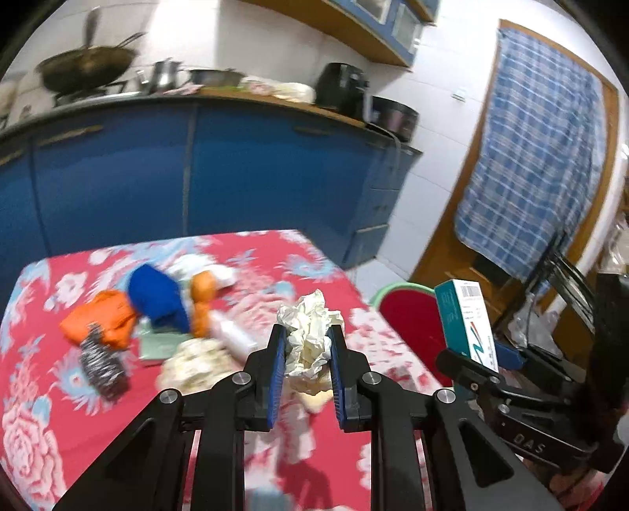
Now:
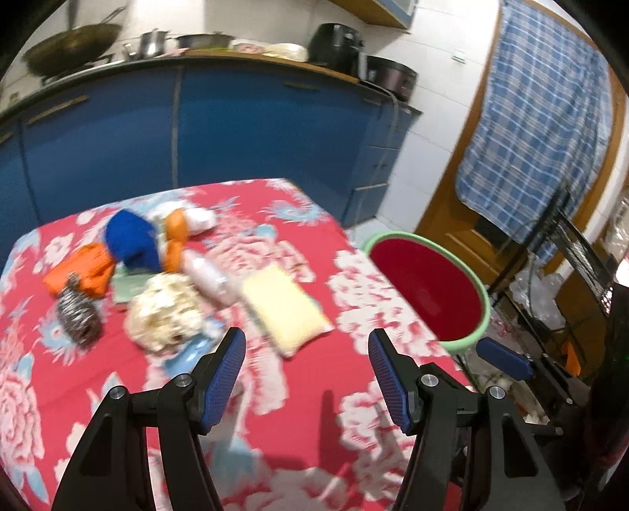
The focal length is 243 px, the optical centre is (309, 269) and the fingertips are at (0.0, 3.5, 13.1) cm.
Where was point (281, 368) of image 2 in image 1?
[308, 423]
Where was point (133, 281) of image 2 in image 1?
[160, 340]
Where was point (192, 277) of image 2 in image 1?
[223, 341]
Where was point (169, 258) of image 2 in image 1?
[199, 321]
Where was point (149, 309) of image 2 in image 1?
[185, 373]
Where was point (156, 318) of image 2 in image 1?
[191, 382]
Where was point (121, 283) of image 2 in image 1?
[148, 340]
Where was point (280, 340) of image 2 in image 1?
[307, 400]
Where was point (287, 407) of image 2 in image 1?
[315, 457]
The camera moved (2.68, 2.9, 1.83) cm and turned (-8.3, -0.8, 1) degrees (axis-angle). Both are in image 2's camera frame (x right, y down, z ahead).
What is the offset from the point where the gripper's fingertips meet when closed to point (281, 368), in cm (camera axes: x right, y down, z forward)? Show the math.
Same point in image 1: (308, 423)
Lens distortion: significant, but it mostly cancels in the depth
Corrected for the turn = (308, 423) rotated by (8.3, 0.8, -1) degrees = (314, 377)
Shift in x = 314 − 281 = 33 px
Pixels from centre = 314 − 309 = 5 px
Depth = (focal length × move right − pixels from centre × move ahead) / shift = (243 × 2.68 − 5 × 1.83) / 33 = (651.24 − 9.15) / 33 = 642.09 / 33 = 19.5 cm
Right of the camera ≈ -2.4 cm
Down from the camera ≈ 8.5 cm
Offset = (right, down, depth) − fingertips = (-2.4, 8.5, 19.5) − (0.0, 3.5, 13.1) = (-2.4, 5.0, 6.4) cm
Would the fingertips close on that exact spot? no
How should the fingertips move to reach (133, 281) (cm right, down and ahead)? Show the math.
Same point in image 1: (160, 340)
Lens distortion: too large to triangulate
Depth ≈ 18.1 cm
Right of the camera ≈ -16.2 cm
Down from the camera ≈ 1.1 cm
Offset = (right, down, depth) − fingertips = (-16.2, 1.1, 18.1) − (0.0, 3.5, 13.1) = (-16.2, -2.4, 5.0) cm
Would the fingertips close on that exact spot? no
